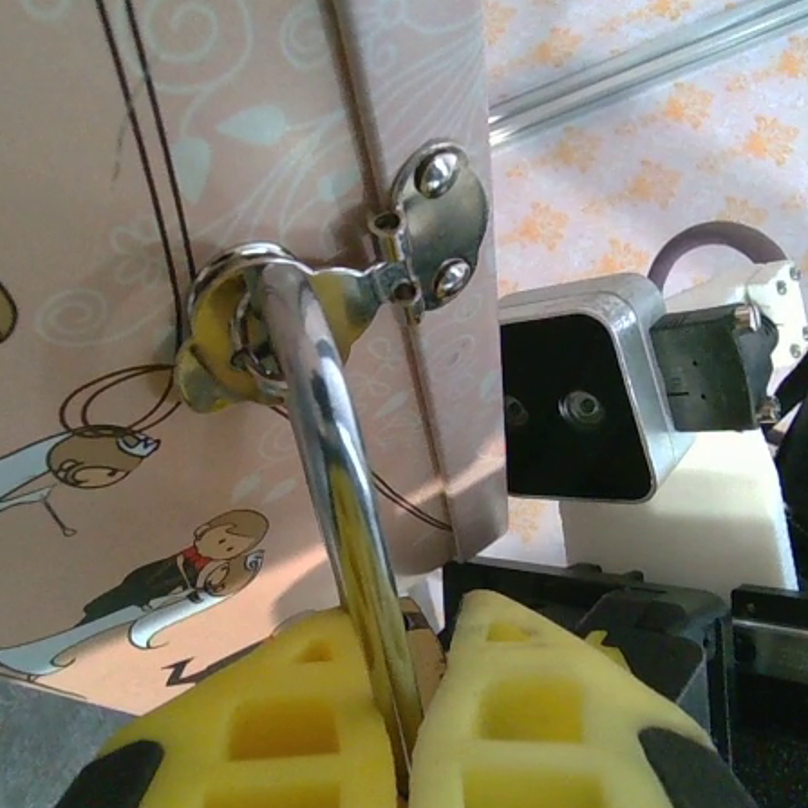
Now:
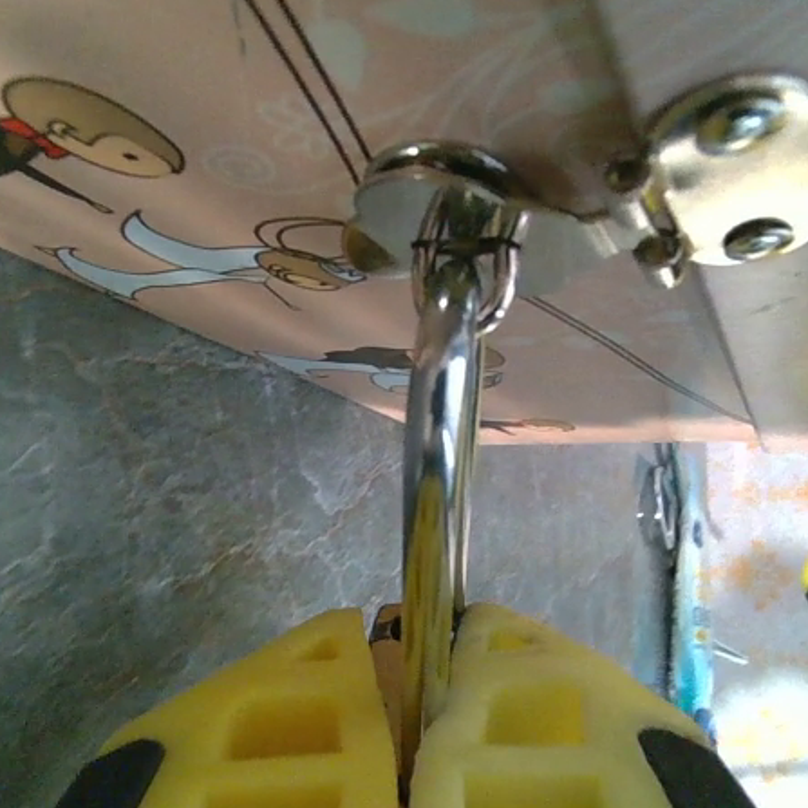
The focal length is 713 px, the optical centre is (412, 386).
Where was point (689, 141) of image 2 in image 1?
moved
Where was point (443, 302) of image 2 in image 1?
moved
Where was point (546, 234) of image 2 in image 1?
moved
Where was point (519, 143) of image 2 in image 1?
moved
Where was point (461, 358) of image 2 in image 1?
moved
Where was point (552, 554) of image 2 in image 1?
hidden
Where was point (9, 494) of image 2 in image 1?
out of view
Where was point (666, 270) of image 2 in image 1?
moved
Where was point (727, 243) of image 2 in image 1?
moved
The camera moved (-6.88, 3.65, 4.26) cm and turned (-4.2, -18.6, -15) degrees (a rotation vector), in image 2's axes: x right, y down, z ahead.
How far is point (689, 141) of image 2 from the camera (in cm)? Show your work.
Match in image 1: it moved, so can't triangulate
Depth by eye ≈ 4.6 cm
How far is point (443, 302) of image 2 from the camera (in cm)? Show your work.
Match in image 1: it moved, so can't triangulate
Depth by eye ≈ 5.8 cm
